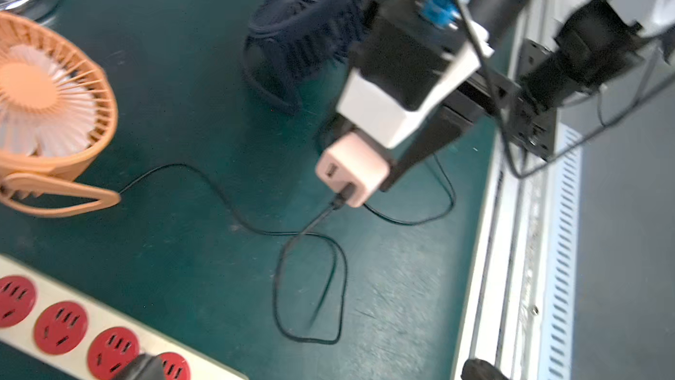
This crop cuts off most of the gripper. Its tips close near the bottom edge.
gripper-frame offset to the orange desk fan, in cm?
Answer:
left 21.6 centimetres / up 3.7 centimetres / forward 16.2 centimetres
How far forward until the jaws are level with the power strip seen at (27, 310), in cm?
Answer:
approx. 11.8 centimetres
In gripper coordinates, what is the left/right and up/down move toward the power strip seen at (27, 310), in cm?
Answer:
left 21.6 centimetres / down 9.7 centimetres
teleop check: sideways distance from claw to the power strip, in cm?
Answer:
left 21.6 centimetres
